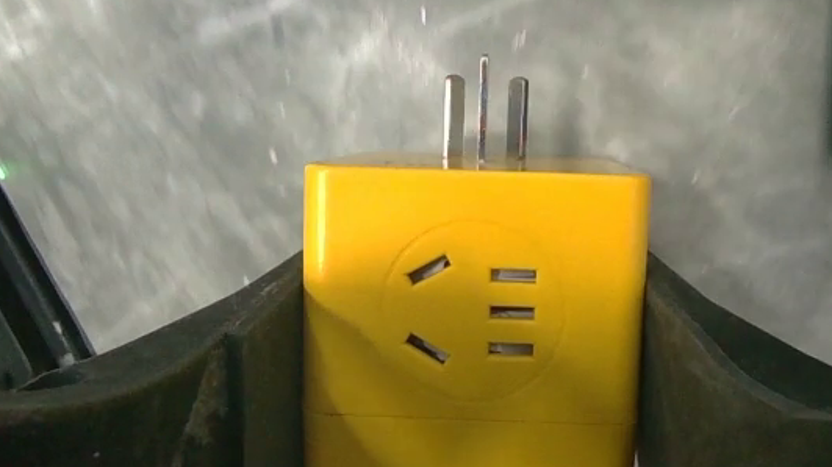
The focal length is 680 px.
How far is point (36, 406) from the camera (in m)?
0.054
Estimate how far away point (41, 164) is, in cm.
25.7
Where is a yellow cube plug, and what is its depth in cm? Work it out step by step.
Position in the image: (474, 258)
Edges: (305, 273), (642, 285)
Size in pixels = √((642 - 305)² + (285 - 273)²) = 337 px
Real size ≈ 5.7 cm
Distance from the camera = focal length · real size / size in pixels = 680 · 5.7 / 337 = 11.5 cm
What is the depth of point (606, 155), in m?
0.175
